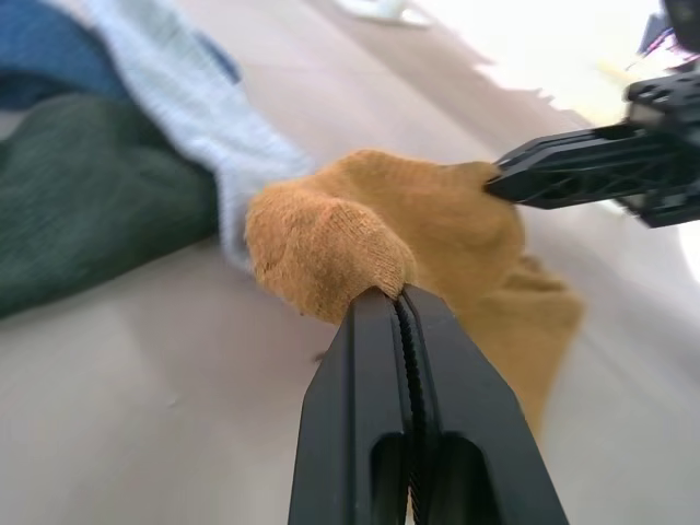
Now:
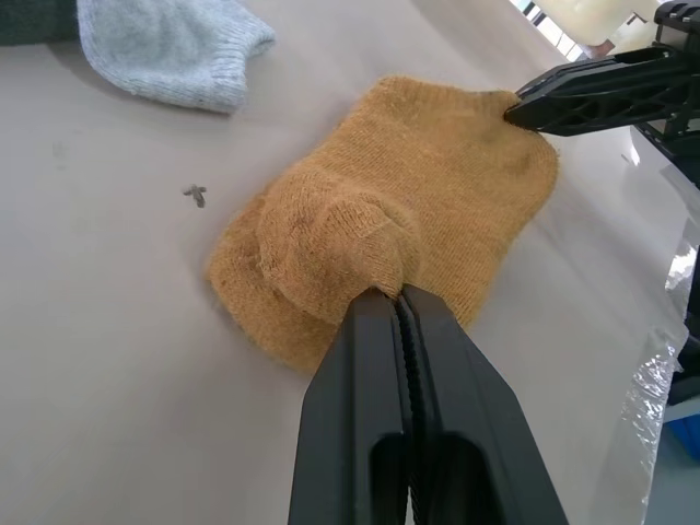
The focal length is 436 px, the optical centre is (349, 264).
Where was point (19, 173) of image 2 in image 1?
[187, 366]
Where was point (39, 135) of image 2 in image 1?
[195, 327]
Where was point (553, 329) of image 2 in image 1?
[640, 437]
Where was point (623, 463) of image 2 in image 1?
out of view
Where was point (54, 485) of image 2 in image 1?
out of view
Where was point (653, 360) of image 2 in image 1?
out of view
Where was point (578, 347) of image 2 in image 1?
[668, 452]
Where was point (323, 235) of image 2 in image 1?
moved
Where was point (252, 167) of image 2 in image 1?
hidden
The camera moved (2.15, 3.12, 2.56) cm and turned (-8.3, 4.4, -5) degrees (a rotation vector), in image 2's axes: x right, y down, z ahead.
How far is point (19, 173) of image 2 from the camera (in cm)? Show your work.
In image 1: (187, 366)
Lens distortion: small
Without the rotation = (187, 366) rotated by (8.3, -4.4, 5) degrees = (146, 287)
Parallax in x = 146 - 19 = 127 px
Pixels from centre = 146 - 349 = -203 px
Depth = (focal length * move right - pixels from centre * move ahead) / parallax = (436 * 2.15 - (-203) * 2.56) / 127 = (937.4 - (-519.68)) / 127 = 1457.08 / 127 = 11.5 cm
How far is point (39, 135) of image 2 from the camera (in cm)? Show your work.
In image 1: (195, 327)
Lens distortion: small
Without the rotation = (195, 327) rotated by (8.3, -4.4, 5) degrees = (155, 249)
Parallax in x = 155 - 39 = 116 px
Pixels from centre = 155 - 349 = -194 px
Depth = (focal length * move right - pixels from centre * move ahead) / parallax = (436 * 2.15 - (-194) * 2.56) / 116 = (937.4 - (-496.64)) / 116 = 1434.04 / 116 = 12.4 cm
